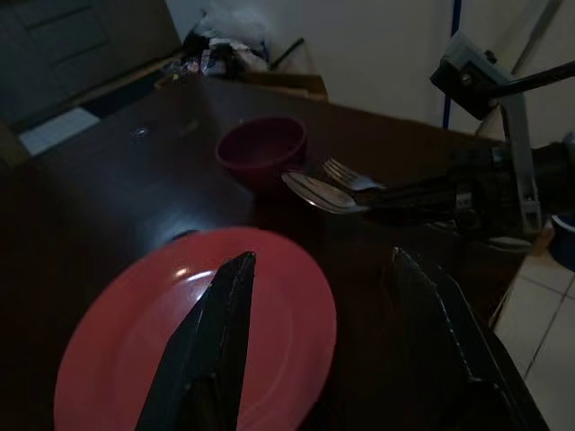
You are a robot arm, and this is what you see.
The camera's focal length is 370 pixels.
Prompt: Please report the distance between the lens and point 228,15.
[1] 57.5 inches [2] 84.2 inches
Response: 1

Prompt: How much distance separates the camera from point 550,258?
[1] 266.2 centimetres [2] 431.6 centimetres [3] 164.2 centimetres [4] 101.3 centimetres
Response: 4

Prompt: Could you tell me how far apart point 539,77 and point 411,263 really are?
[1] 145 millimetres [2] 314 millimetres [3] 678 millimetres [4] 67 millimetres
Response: 1

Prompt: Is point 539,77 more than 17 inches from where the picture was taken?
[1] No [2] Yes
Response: 1

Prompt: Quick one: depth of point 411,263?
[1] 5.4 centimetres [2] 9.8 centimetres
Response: 2

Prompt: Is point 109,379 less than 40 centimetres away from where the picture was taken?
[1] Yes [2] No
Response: 1

